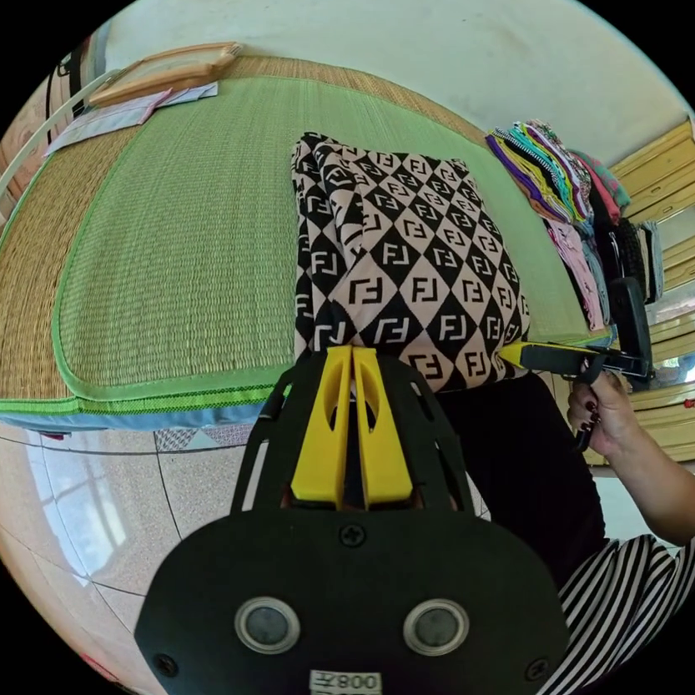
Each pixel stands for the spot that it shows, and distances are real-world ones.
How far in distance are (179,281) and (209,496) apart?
1.012 meters

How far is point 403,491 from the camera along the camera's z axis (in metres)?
0.059

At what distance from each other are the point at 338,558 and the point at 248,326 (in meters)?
0.274

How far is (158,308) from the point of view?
242 mm

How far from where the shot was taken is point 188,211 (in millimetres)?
286

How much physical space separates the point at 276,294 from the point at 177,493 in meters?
1.096

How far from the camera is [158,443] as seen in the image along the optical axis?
79.8cm

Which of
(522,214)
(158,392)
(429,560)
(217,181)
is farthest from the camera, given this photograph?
(522,214)

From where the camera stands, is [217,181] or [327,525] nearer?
[327,525]

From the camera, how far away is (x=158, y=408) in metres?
0.222

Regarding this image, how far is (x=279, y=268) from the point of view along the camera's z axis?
12.14 inches

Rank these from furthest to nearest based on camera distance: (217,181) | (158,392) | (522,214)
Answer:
(522,214) → (217,181) → (158,392)

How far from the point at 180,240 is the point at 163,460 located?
102.1 cm

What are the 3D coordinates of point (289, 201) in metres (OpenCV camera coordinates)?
(-0.098, -0.244, 0.346)

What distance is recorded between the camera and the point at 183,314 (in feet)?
0.828

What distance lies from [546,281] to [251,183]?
0.878 meters

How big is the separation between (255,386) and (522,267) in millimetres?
741

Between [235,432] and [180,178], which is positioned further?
[235,432]

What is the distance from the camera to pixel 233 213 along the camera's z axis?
1.016ft

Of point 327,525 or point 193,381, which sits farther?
point 193,381

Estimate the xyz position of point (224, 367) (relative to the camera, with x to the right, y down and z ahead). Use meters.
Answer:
(-0.144, 0.022, 0.255)

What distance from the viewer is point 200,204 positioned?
11.62 inches

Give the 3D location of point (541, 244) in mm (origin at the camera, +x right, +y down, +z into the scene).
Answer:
(771, -425, 695)
